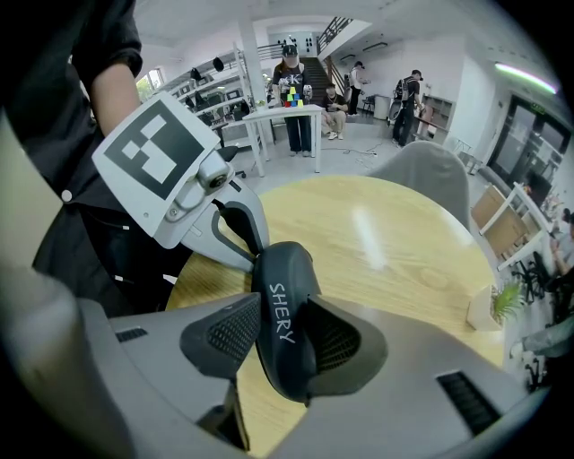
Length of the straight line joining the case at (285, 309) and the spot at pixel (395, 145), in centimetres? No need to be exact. about 360 centimetres
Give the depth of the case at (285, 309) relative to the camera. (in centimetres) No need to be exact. about 10 centimetres
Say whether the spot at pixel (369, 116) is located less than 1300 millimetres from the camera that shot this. no
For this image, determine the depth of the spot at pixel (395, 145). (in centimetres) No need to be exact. about 214 centimetres
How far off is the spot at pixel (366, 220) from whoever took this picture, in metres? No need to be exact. about 0.21 metres
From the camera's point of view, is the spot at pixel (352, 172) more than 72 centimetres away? yes
